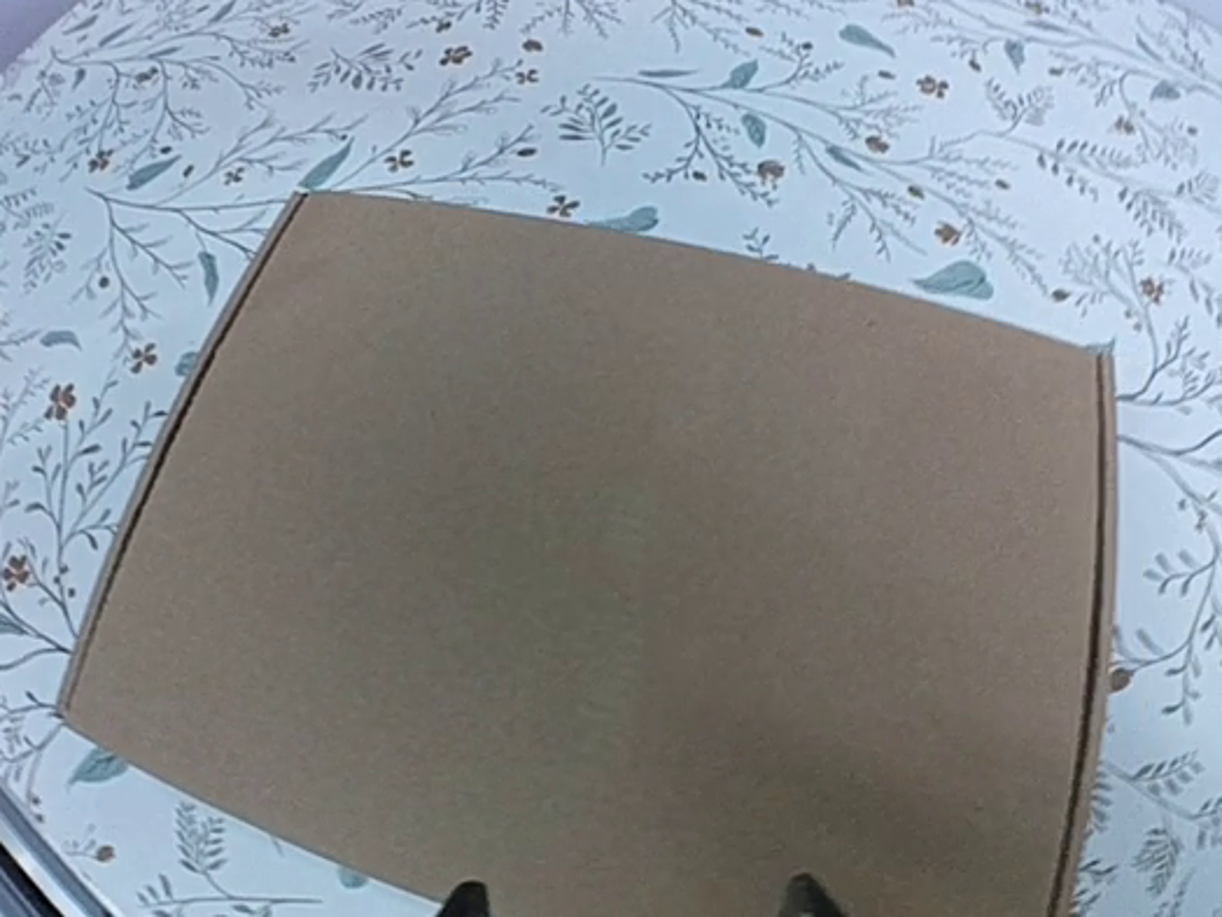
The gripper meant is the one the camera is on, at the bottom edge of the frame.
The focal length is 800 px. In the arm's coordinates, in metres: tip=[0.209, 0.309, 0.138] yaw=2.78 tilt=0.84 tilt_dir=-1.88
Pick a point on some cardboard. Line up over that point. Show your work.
Cardboard: pixel (628, 579)
Where the gripper would land: (650, 879)
Offset right in the image ≈ -0.004 m
Offset up in the image ≈ 0.066 m
Image right, in the arm's axes = (cos(yaw), sin(yaw)) = (cos(2.78), sin(2.78)) = (-0.935, 0.354)
Image up, in the arm's axes = (-sin(yaw), cos(yaw)) = (-0.354, -0.935)
Move = offset right × image right + offset up × image up = -0.004 × (-0.935, 0.354) + 0.066 × (-0.354, -0.935) = (-0.020, -0.063) m
Target = tip + move = (0.209, 0.309) + (-0.020, -0.063) = (0.189, 0.246) m
Distance to move = √((-0.020)² + (-0.063)²) = 0.066 m
Lined up already (within 0.02 m)? 0.066 ≥ 0.02, so no
